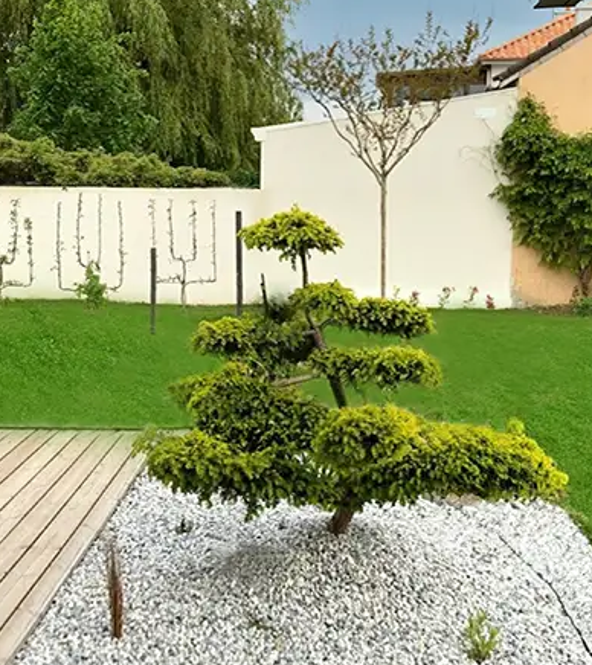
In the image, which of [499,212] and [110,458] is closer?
[110,458]

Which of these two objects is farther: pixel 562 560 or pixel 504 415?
pixel 504 415

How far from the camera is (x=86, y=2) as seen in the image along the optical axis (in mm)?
10359

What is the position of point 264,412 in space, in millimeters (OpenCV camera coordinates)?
(-97, 253, 2501)

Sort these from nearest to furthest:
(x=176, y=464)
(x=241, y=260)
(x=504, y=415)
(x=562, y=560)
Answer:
(x=176, y=464), (x=562, y=560), (x=504, y=415), (x=241, y=260)

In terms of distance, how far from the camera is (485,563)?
2822mm

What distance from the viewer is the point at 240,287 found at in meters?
7.56

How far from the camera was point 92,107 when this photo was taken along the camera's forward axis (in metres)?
10.1

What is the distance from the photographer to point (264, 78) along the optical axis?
37.3ft

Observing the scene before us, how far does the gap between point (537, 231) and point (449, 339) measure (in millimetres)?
1988

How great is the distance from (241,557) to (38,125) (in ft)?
28.4

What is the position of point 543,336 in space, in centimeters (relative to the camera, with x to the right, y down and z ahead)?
(215, 3, 676)

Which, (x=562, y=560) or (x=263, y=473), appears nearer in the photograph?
(x=263, y=473)

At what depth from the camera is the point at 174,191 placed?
25.6 feet

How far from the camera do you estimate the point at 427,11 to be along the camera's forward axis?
7693mm

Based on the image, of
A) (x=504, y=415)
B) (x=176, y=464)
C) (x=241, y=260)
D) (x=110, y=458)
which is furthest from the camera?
(x=241, y=260)

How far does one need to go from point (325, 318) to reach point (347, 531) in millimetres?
794

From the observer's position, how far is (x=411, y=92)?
25.4 ft

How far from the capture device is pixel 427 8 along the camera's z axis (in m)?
7.72

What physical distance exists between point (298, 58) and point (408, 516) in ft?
19.3

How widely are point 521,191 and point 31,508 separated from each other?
5954 mm

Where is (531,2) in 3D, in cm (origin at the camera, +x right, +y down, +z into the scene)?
(50, -71, 166)

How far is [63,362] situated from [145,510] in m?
2.74
